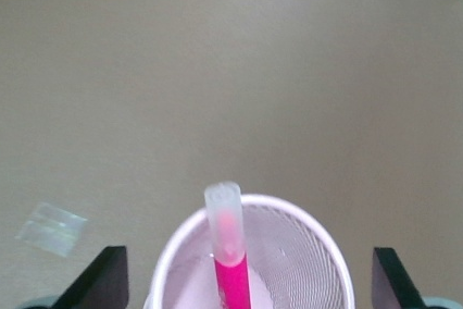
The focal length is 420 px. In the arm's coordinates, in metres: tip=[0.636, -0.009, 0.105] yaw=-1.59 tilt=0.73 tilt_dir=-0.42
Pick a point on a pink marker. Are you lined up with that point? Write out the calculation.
Pink marker: pixel (230, 267)
Going straight down, the gripper lands at: (227, 276)
Gap right in the picture ~ 0.001 m
Gap up in the picture ~ 0.004 m
Picture right, in the arm's axes = (cos(yaw), sin(yaw)) = (cos(-1.59), sin(-1.59)) = (-0.019, -1.000)
Picture up, in the arm's axes = (-sin(yaw), cos(yaw)) = (1.000, -0.019)
Move = gap right * picture right + gap up * picture up = 0.001 * (-0.019, -1.000) + 0.004 * (1.000, -0.019) = (0.004, -0.001) m
New position = tip + move = (0.636, -0.009) + (0.004, -0.001) = (0.640, -0.010) m
Length of the move = sqrt(0.004**2 + (-0.001)**2) = 0.004 m
Lined up (within 0.02 m)? 0.004 < 0.02, so yes
